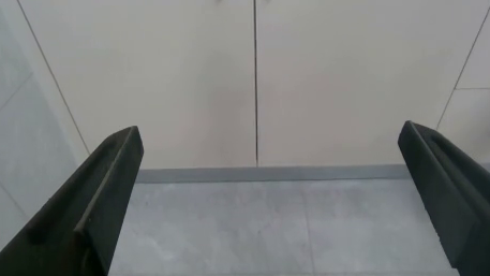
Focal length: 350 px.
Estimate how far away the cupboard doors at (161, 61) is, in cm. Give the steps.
True span ≈ 40.0 cm
Edges: (48, 61), (253, 61)
Span in pixels = 253 - 48 = 205 px
Depth = focal length * true span / span in pixels = 350 * 40.0 / 205 = 68.3 cm
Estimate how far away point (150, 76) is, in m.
0.704
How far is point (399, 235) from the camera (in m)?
0.880
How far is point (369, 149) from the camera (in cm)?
85.6
